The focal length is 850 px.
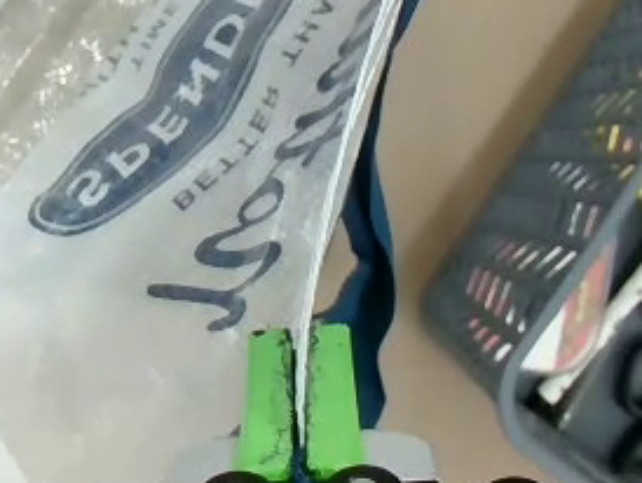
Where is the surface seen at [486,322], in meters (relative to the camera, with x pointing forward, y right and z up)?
(0.319, 0.063, -0.031)

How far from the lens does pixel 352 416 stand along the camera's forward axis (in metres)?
0.12

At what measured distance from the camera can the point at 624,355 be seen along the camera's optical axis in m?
0.41

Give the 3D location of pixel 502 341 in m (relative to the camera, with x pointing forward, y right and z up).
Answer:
(0.301, 0.065, -0.036)

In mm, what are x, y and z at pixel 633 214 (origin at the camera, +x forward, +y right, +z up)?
(387, 149, 10)

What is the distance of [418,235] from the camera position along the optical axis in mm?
385

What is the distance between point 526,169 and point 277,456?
0.27m

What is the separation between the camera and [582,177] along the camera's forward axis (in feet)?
1.03

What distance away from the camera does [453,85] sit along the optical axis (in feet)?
1.24

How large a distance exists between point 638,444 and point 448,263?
0.15 metres

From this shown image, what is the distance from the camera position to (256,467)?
11.4 cm

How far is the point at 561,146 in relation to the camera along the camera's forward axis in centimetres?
34.7

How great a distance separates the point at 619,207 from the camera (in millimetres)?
281

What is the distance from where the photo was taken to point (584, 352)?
39.6cm

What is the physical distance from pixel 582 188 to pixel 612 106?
0.04 m
